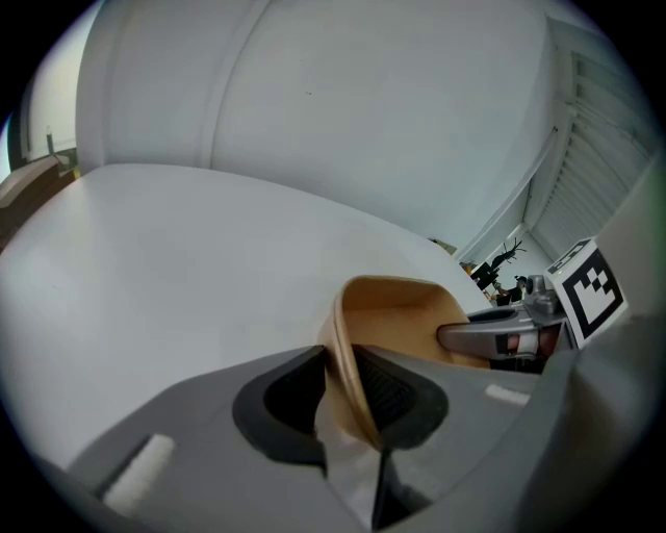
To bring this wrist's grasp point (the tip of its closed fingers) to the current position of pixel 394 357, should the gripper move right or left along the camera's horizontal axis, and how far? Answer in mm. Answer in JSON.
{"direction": "right", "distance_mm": 25}

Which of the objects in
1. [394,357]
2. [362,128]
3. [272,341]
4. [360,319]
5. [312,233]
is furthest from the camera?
[362,128]

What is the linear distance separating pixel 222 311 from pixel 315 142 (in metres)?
0.388

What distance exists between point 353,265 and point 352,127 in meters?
0.345

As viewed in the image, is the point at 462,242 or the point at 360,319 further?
the point at 462,242

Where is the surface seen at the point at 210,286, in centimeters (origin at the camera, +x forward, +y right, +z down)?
(11.5, -10.9, 1.5)

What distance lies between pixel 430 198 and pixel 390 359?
73.0cm

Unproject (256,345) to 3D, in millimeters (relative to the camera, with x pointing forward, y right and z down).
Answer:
(105, -60, 58)

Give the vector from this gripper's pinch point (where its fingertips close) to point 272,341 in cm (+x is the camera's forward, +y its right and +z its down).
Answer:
(0.3, -5.8, 0.4)

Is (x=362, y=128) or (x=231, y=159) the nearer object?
(x=231, y=159)

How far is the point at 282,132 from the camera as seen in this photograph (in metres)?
0.264

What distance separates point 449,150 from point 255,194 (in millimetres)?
657

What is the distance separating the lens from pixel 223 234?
15.7 centimetres

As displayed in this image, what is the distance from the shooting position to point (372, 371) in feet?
0.247

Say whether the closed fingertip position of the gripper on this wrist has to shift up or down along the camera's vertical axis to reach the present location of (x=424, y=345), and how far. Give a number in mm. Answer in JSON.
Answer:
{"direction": "down", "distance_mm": 29}

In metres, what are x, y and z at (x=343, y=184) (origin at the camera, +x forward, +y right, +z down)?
(0.418, 0.024, -0.244)

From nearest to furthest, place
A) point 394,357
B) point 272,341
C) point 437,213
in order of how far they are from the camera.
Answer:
1. point 394,357
2. point 272,341
3. point 437,213

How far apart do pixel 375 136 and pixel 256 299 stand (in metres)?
0.461

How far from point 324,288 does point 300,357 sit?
0.099 meters

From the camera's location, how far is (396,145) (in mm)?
366

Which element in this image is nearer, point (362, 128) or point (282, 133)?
point (282, 133)

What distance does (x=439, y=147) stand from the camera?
0.399 meters

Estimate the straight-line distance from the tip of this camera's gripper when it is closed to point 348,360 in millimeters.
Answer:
26

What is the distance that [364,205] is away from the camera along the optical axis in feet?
1.639

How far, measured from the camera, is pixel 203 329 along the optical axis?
0.301ft

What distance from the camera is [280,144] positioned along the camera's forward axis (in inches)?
11.09

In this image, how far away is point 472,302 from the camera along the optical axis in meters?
0.391
